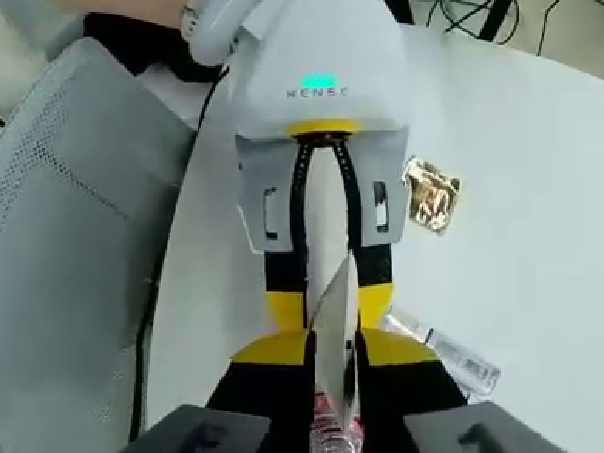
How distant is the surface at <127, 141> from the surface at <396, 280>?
0.296 m.

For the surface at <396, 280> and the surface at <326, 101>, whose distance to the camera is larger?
The surface at <396, 280>.

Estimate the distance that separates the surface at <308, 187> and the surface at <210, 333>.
0.166 m.

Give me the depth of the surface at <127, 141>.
0.293 m.

